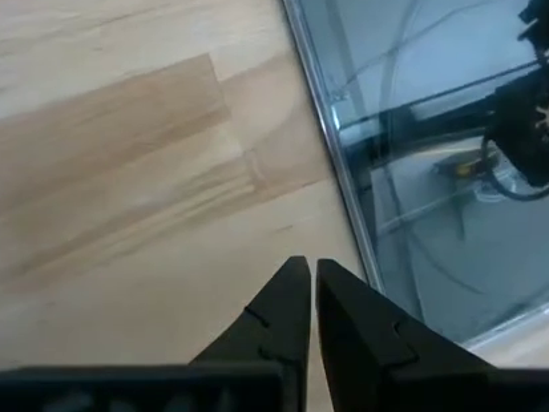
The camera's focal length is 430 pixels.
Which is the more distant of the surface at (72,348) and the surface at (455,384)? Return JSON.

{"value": "surface at (72,348)"}

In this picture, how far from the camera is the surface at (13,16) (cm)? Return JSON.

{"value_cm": 9.9}

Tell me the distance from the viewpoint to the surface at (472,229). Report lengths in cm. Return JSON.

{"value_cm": 13.9}

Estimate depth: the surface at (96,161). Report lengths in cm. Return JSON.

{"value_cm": 11.0}

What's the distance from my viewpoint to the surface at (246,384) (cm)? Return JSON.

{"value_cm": 3.5}

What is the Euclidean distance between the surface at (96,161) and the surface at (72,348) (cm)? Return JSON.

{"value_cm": 5.2}

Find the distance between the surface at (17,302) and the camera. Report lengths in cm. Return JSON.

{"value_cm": 11.2}

